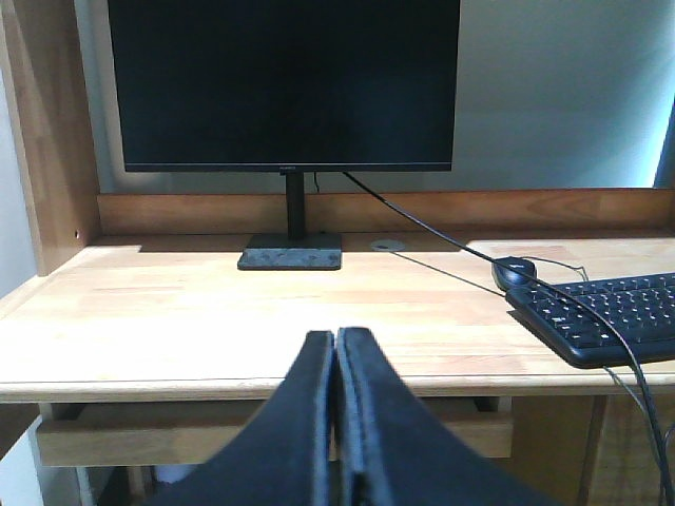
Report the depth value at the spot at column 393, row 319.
27.6 in.
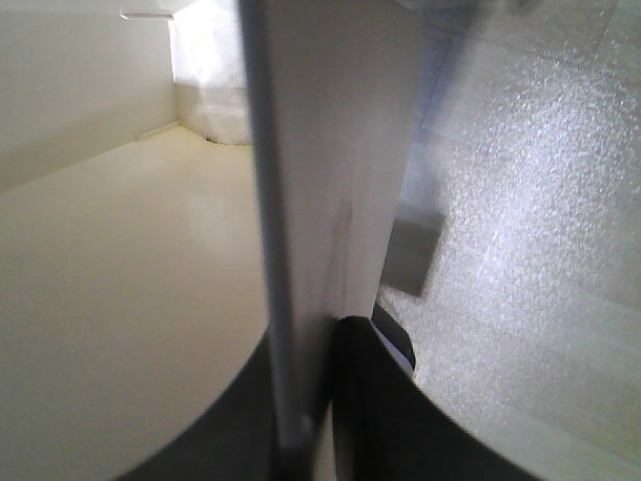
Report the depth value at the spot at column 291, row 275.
3.1 in.
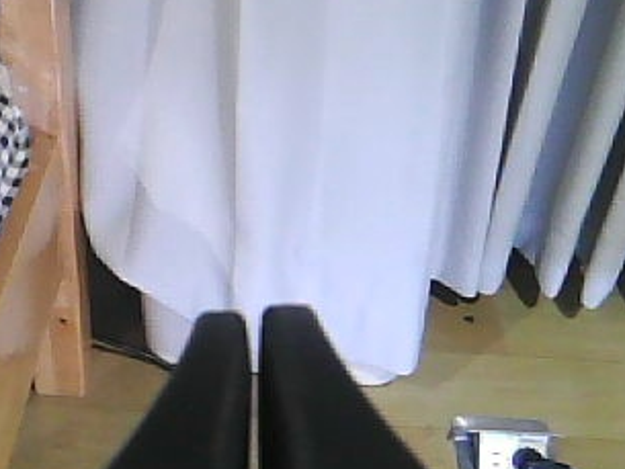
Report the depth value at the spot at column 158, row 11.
40.9 in.
